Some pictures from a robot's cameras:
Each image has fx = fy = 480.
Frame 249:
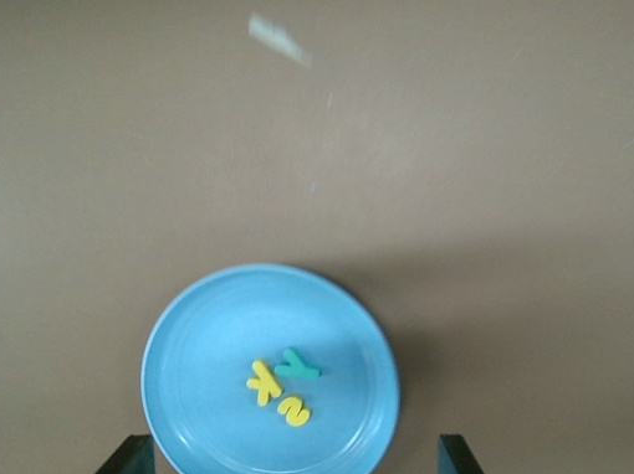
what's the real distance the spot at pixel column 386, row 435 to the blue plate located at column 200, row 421 Just about 14.9cm.
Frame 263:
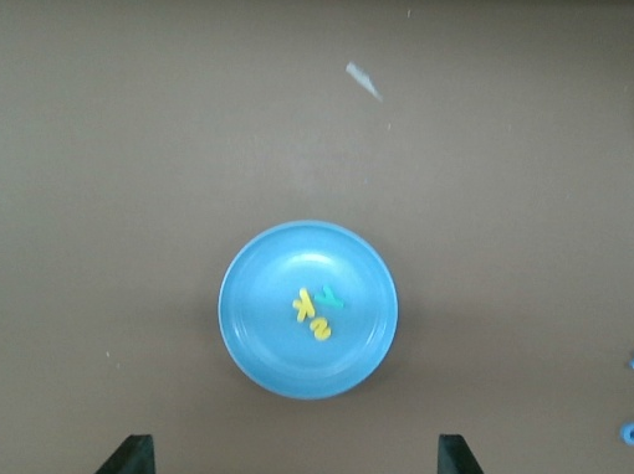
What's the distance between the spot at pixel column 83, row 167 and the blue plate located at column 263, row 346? My estimate is 28.7cm.
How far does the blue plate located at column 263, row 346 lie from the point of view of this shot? About 54.5cm from the camera.
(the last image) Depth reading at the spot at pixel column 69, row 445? Roughly 56.2cm from the viewpoint.
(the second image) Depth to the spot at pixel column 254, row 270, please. 54.1cm or so.
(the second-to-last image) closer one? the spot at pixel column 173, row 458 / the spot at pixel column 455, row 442 The spot at pixel column 455, row 442 is the nearer one.
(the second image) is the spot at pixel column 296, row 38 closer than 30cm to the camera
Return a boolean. false
